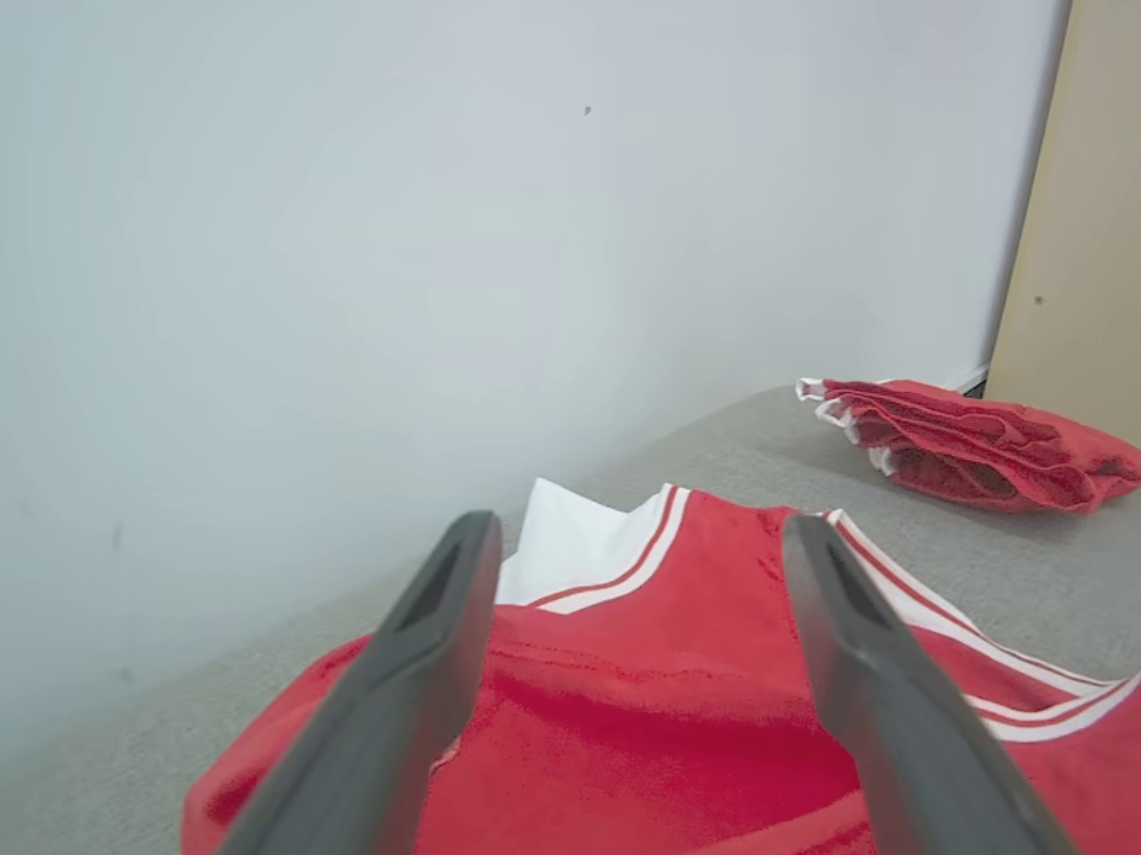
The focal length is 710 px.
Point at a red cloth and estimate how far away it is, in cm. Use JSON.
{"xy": [994, 456], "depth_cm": 36.0}
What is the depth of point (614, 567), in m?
0.31
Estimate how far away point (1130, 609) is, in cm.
31.5
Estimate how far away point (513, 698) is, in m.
0.25
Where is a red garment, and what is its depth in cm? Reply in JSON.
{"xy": [605, 835], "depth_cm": 21.3}
